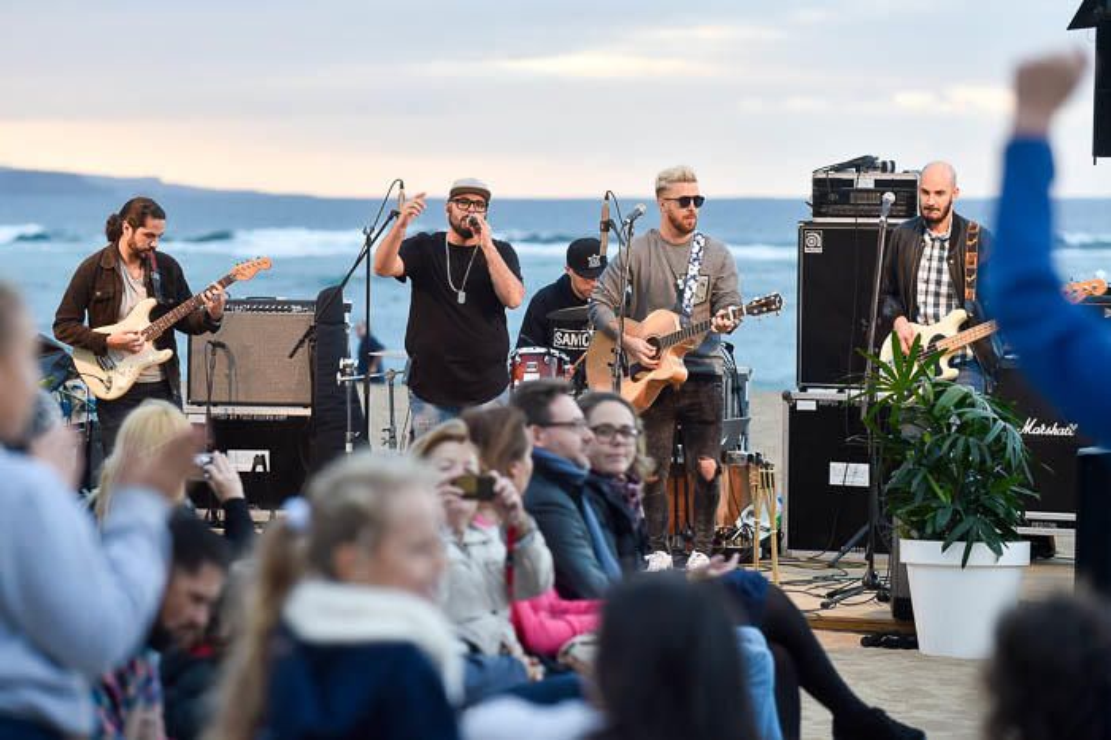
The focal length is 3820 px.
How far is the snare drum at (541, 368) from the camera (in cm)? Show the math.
Opposite edges: (509, 372), (572, 365)
Real span ≈ 32.0 cm
Span in the image = sqrt((572 - 509)^2 + (372 - 365)^2) = 63 px
Distance from the camera = focal length * real span / span in the image = 3820 * 32.0 / 63 = 1940.3 cm
